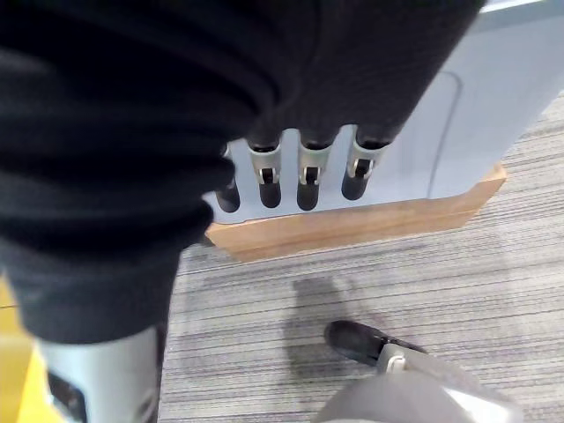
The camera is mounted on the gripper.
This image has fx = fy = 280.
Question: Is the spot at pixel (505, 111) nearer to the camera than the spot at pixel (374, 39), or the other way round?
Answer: The spot at pixel (374, 39)

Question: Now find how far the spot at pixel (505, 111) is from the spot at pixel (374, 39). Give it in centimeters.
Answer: Approx. 28.9 centimetres

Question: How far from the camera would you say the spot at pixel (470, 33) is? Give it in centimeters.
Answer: Approx. 18.1 centimetres

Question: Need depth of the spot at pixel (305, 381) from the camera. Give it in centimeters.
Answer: Approx. 53.4 centimetres

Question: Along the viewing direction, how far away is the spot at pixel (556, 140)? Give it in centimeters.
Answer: Approx. 54.2 centimetres

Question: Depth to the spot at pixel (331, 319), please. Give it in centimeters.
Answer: Approx. 55.5 centimetres

